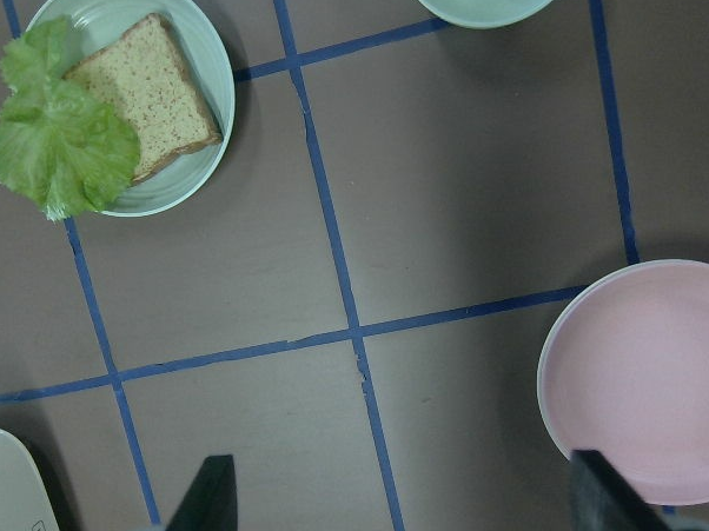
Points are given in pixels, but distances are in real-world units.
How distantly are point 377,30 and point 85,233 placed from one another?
1.059 feet

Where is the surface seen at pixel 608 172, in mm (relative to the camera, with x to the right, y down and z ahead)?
(206, -76, 444)

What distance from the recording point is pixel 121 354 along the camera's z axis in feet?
1.727

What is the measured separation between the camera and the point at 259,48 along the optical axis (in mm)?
465

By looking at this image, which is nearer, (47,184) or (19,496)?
(47,184)

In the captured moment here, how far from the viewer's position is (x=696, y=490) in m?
0.447

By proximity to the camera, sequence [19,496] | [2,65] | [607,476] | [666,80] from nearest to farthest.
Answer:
[607,476]
[666,80]
[2,65]
[19,496]

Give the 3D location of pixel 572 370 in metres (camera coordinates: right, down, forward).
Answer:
(0.186, 0.089, 0.463)

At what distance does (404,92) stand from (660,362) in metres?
0.311

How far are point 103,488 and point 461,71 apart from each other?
0.525 m

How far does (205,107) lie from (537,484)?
1.452 feet

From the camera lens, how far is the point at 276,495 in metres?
0.527

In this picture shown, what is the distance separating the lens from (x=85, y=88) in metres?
0.466

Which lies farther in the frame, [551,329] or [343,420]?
[343,420]

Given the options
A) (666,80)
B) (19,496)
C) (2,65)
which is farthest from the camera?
(19,496)

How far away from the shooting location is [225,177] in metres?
0.487

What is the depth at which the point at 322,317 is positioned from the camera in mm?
495

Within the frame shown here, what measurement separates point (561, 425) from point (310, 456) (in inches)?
8.98

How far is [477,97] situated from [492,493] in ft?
1.156

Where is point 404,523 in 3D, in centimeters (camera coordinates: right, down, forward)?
(4.7, 24.4, 51.4)

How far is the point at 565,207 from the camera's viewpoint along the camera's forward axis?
1.485 ft

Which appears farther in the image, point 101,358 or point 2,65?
point 101,358

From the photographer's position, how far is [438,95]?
0.452 meters
